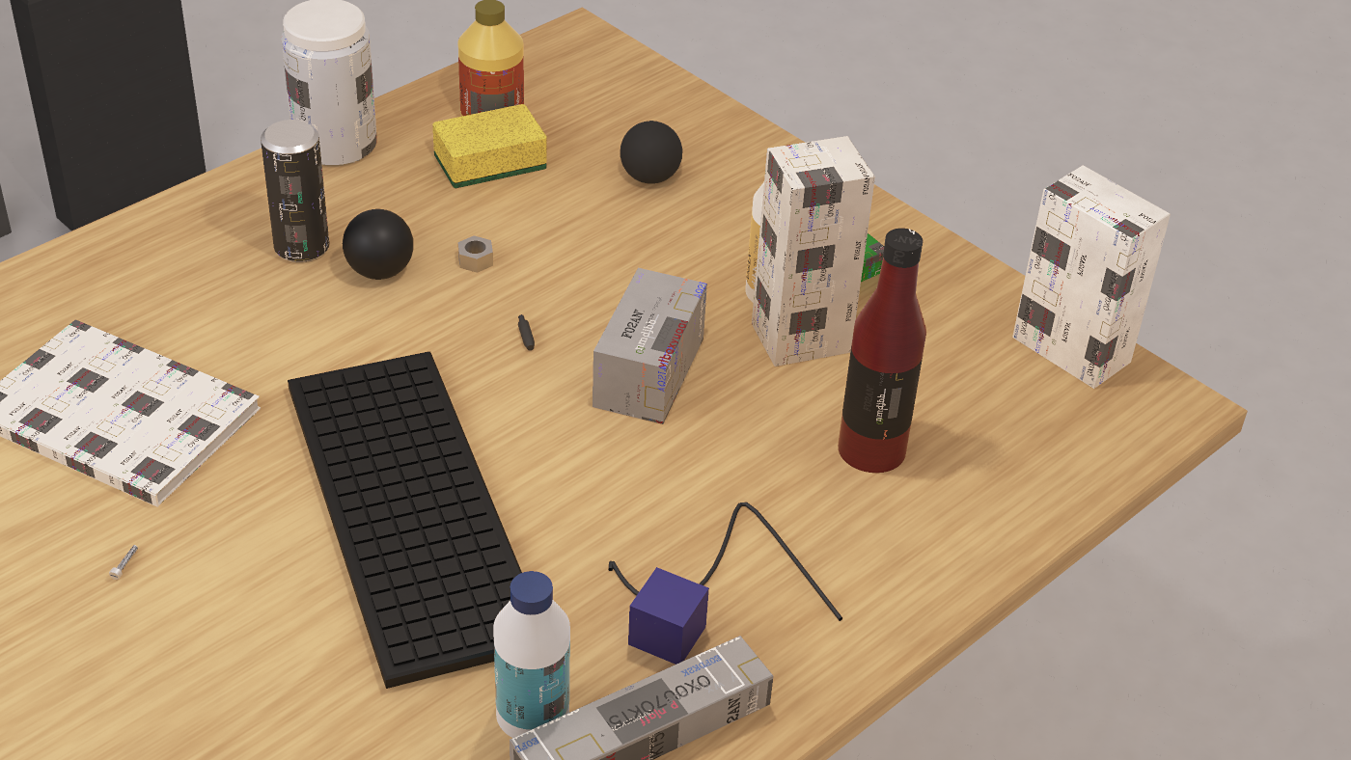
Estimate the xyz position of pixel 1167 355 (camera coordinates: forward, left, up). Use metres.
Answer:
(2.940, -0.756, 0.038)

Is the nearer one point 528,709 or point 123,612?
point 528,709

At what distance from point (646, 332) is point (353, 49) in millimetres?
451

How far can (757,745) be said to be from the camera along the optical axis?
143.0 cm

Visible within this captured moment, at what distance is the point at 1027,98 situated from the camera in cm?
346.2

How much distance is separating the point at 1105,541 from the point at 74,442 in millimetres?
1508

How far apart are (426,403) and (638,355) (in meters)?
0.191

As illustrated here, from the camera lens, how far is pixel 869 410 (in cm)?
160.8

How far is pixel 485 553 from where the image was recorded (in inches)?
60.65

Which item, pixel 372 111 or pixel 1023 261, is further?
pixel 1023 261

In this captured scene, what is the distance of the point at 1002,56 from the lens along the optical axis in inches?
140.42

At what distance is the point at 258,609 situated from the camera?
1.508 metres

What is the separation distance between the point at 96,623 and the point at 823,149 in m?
0.721

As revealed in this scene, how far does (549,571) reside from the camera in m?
1.552

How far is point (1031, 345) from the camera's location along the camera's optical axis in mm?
1784

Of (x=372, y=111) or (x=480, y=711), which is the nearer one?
(x=480, y=711)

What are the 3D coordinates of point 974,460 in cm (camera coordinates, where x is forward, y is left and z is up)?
(167.1, -26.1, -7.0)
